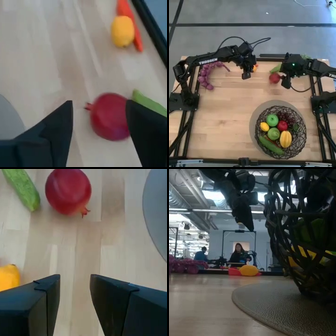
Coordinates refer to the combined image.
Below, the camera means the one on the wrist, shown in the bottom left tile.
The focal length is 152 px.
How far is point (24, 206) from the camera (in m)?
0.311
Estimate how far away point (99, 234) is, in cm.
29.3
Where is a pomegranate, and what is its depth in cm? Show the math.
Pixel: (68, 190)
Endpoints: (45, 193), (91, 193)
Size in the image = 91 - 45 = 46 px
Actual size ≈ 7.8 cm
Distance from the camera = focal length * actual size / size in the image = 152 * 7.8 / 46 = 25.8 cm
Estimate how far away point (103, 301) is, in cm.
8.6
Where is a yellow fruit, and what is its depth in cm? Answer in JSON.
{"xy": [2, 278], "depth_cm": 23.1}
